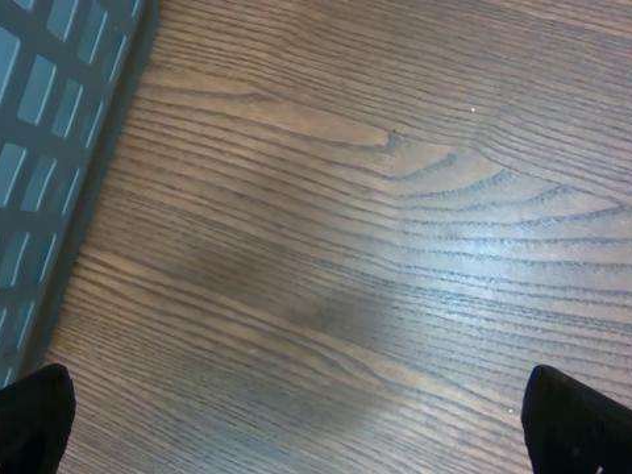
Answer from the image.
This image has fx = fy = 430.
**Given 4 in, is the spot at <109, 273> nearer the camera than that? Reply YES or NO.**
NO

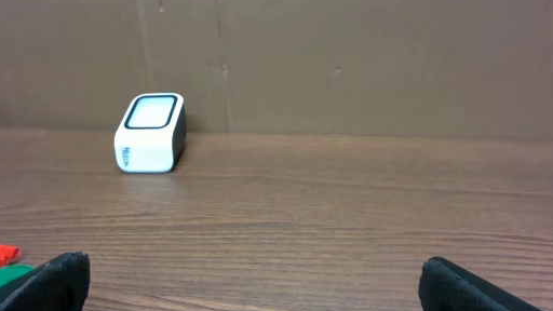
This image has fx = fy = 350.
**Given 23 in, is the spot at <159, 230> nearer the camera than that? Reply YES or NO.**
YES

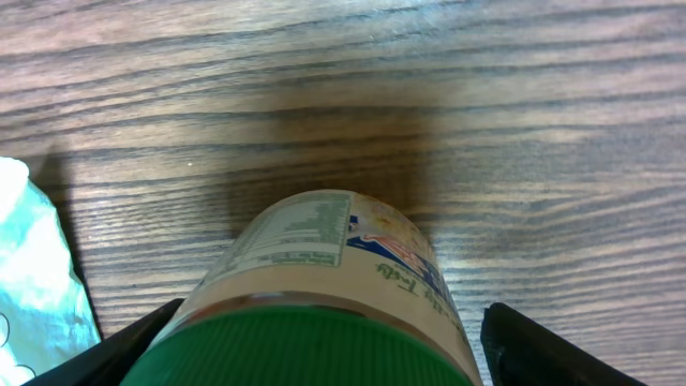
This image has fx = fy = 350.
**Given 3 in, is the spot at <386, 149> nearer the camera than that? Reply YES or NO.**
NO

